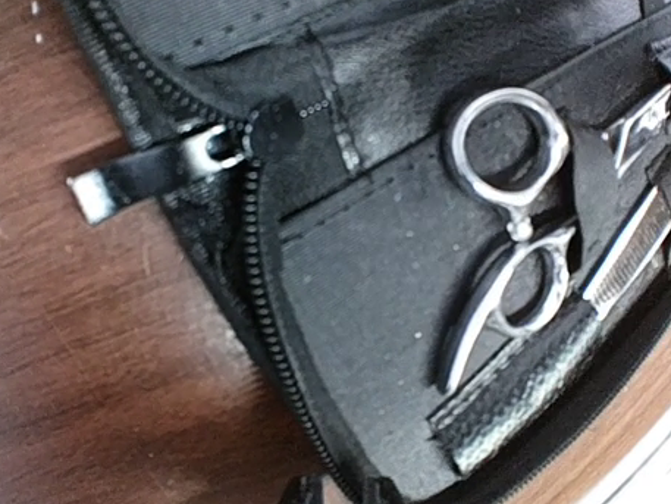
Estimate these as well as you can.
Tell me how far into the scene the spot at (319, 50) sits, measured from the camera. Measure in centimetres. Digits only.
7.6
Tell me the distance from the viewpoint to the spot at (235, 357). Measure in centimetres. Digits only.
9.4
Out of the spot at (621, 259) and the spot at (265, 290), which one is the farther away?
spot at (621, 259)
